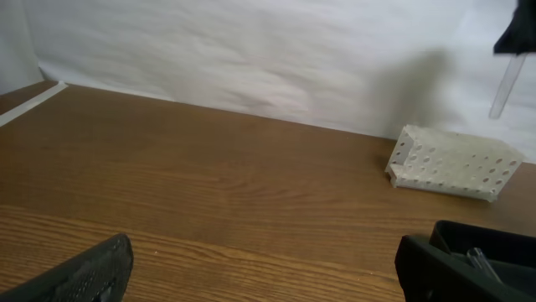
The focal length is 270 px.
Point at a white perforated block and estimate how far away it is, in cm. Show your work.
Position in the image: (444, 162)
Endpoints: (392, 154), (512, 174)
Apparent size = √((512 − 392)² + (174 − 154)²) = 122 px
Real size ≈ 19.5 cm
Distance from the camera = focal length × real size / apparent size = 270 × 19.5 / 122 = 43.2 cm
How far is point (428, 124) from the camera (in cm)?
61.1
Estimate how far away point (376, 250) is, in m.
0.335
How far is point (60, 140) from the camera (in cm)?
44.4
